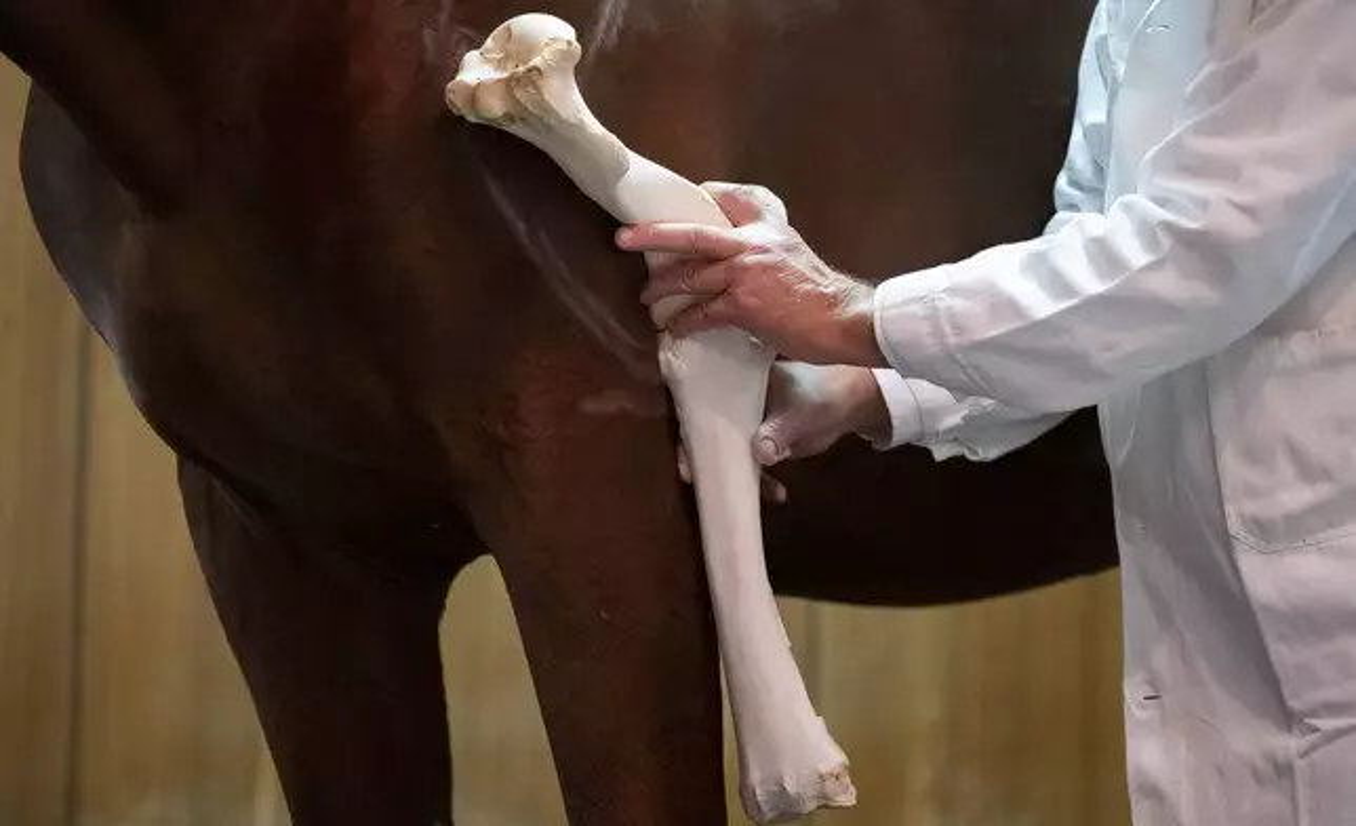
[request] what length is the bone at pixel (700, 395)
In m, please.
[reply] 0.6 m.
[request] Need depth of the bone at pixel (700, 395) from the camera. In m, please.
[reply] 1.9 m.
